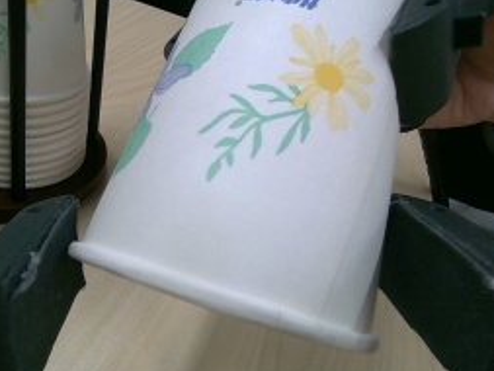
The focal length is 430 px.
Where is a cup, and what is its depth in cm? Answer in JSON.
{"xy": [237, 221], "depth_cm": 6.8}
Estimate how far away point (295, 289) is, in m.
0.068
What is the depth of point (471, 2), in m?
0.088
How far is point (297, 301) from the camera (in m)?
0.068
